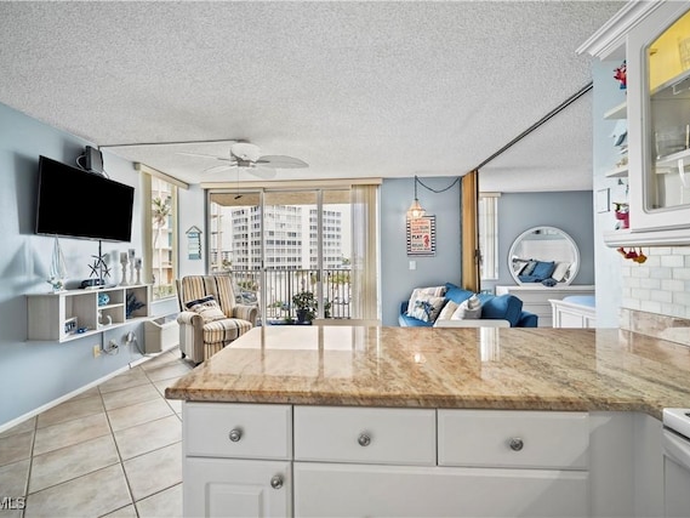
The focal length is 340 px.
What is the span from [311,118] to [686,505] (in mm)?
2843

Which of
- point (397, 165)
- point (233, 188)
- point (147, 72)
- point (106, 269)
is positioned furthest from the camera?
point (233, 188)

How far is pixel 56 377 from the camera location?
285 centimetres

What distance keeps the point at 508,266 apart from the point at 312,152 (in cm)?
409

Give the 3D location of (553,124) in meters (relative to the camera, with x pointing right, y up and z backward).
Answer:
(1.86, 1.21, -3.17)

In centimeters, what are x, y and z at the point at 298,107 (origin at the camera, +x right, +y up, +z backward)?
(-36, 116, -261)

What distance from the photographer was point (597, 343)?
148 centimetres

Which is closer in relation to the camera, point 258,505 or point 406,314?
point 258,505

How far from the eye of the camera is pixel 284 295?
5515 mm

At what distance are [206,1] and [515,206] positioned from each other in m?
5.81

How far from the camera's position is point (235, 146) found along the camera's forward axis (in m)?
2.86

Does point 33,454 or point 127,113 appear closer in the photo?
point 33,454

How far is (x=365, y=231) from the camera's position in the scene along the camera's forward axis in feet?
16.7

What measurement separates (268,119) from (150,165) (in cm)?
218

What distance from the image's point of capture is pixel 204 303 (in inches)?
168

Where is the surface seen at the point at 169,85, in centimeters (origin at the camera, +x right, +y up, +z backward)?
(-117, 115, -222)

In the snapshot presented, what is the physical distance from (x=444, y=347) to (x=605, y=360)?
534 millimetres

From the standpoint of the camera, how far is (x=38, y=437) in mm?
2309

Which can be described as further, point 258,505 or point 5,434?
point 5,434

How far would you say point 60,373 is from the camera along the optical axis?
2893 mm

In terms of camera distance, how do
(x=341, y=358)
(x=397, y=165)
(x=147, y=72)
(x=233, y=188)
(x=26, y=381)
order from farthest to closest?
(x=233, y=188), (x=397, y=165), (x=26, y=381), (x=147, y=72), (x=341, y=358)

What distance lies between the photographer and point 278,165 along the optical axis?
9.84 ft

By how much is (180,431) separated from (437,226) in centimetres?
409
